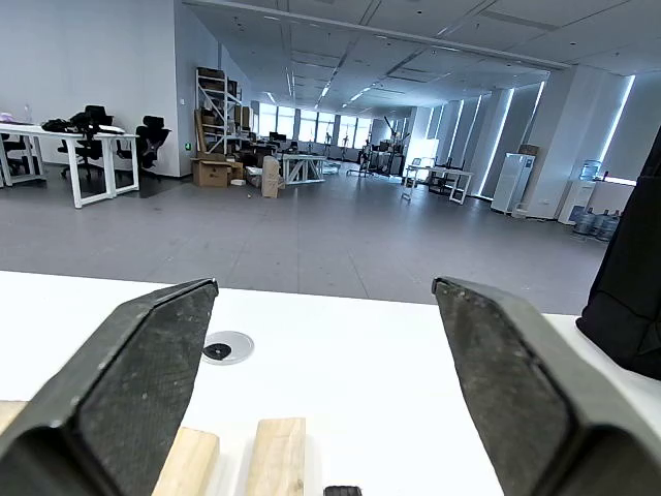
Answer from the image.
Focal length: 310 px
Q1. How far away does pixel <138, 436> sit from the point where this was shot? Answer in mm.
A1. 61 mm

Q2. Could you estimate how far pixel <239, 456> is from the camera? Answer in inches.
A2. 8.9 in

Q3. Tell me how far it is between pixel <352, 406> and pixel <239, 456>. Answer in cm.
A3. 10.3 cm

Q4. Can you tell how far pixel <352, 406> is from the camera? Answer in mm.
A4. 282 mm

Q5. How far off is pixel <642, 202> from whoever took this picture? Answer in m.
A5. 0.394 m

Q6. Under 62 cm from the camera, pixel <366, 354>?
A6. yep

